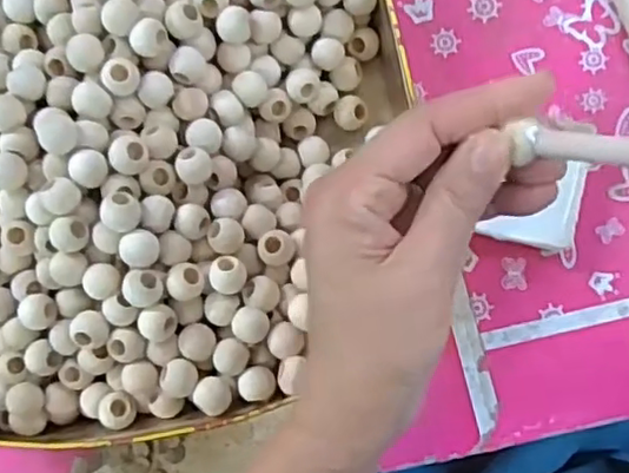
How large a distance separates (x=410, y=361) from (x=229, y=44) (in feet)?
0.704

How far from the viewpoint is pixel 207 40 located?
1.255 feet

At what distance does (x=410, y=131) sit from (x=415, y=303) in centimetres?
6.2

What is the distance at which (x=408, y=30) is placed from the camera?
436 mm

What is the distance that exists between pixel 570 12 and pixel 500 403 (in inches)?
9.10

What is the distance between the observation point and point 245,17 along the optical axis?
38.3 centimetres

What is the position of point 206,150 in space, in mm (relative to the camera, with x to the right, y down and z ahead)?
(-56, -44, 374)

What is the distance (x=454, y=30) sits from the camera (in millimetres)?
433

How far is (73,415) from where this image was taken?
1.286 ft

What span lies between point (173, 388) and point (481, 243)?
19.1 cm

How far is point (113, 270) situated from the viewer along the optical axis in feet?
1.217

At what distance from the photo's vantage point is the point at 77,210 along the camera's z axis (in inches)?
14.26

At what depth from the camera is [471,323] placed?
408 millimetres

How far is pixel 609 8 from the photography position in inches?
16.69

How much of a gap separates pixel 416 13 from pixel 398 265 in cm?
23.5

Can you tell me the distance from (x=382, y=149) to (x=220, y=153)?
5.80 inches

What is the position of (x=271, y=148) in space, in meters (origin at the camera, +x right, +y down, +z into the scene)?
(-0.024, -0.048, 0.397)

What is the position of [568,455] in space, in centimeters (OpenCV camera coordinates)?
(17.4, 15.0, 48.8)
